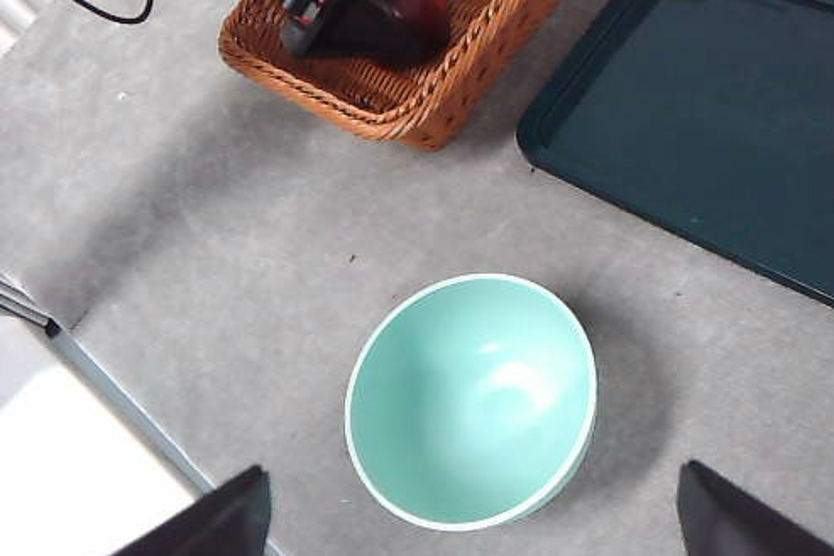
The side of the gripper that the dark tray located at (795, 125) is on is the right.
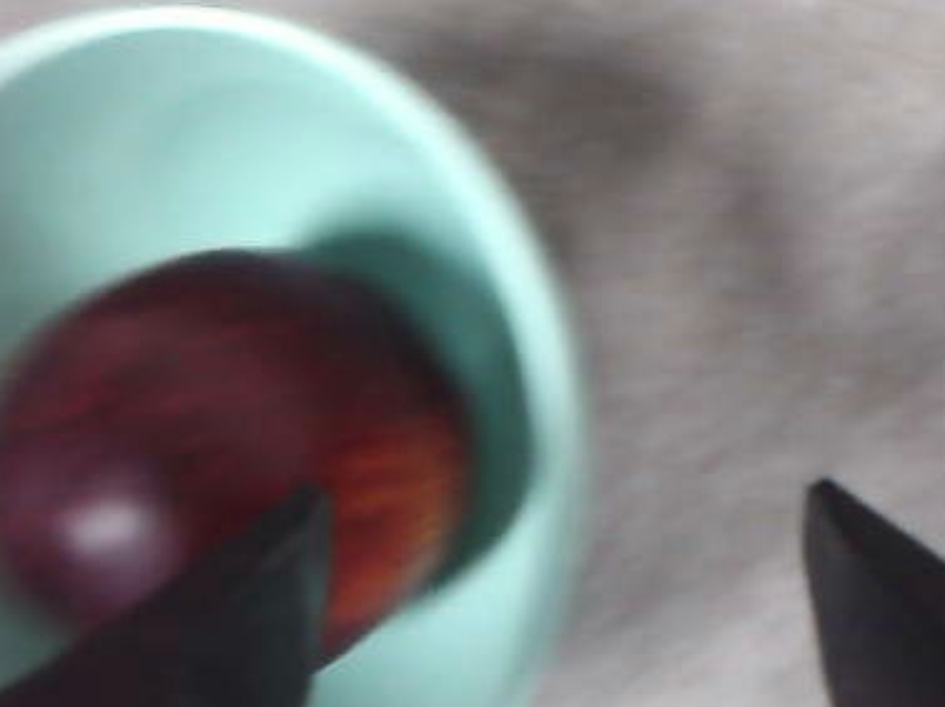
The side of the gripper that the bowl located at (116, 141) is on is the left.
